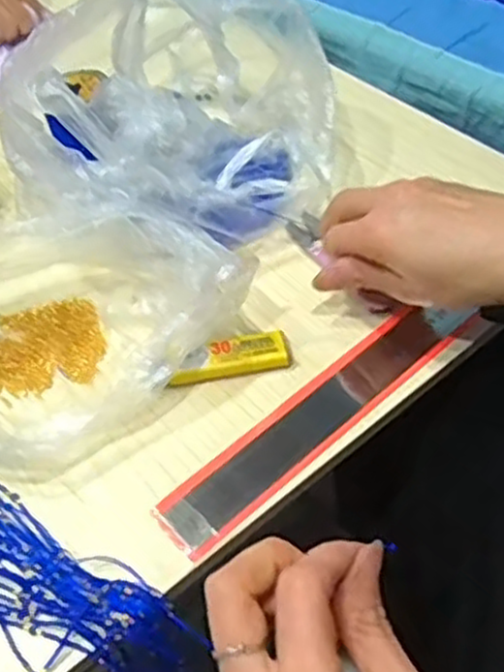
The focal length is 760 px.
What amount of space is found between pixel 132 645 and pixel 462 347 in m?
0.232

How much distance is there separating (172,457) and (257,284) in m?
0.128

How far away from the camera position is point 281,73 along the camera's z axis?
0.527m

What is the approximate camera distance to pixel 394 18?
727 mm

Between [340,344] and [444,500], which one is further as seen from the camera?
[444,500]

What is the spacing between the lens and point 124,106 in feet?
1.570

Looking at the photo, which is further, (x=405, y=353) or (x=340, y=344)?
(x=405, y=353)

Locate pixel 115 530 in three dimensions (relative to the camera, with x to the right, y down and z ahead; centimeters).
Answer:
(-6.5, 9.3, 36.5)

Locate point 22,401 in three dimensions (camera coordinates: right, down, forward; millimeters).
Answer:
(-127, 36, 415)

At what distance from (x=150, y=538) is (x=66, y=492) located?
5.1cm

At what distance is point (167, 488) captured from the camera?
38.3 centimetres

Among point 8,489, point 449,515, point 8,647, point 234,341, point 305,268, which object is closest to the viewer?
point 8,647

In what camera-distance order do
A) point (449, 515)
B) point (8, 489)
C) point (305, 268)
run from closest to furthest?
point (8, 489), point (305, 268), point (449, 515)

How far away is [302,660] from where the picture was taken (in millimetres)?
248

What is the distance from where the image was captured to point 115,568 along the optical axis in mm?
352

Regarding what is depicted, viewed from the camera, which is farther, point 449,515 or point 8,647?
point 449,515

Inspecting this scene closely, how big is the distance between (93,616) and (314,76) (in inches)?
14.02

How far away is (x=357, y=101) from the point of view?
588 mm

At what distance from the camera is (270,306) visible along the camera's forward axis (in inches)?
17.96

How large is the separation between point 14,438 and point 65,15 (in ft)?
0.806

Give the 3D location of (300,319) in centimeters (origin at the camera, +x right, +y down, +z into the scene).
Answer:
(2.8, -1.0, 45.1)

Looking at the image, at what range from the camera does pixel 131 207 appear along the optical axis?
0.424 metres

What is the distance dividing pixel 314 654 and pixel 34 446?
0.187 metres
